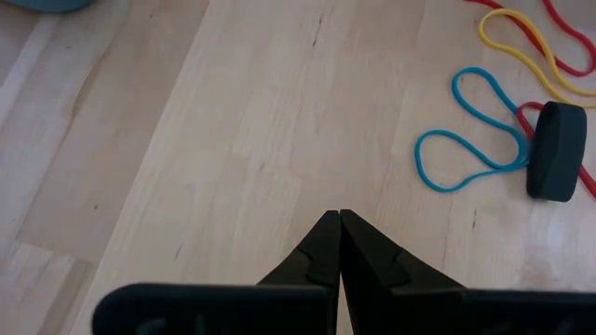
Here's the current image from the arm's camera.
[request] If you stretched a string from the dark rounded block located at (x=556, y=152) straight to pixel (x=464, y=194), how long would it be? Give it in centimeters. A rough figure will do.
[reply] around 6 cm
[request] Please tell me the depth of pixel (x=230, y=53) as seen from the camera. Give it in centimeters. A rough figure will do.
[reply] around 19 cm
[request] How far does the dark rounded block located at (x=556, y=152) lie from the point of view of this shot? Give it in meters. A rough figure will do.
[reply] around 0.18 m
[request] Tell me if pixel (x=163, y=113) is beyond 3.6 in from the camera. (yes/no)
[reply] yes
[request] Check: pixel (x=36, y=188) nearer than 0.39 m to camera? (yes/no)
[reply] yes
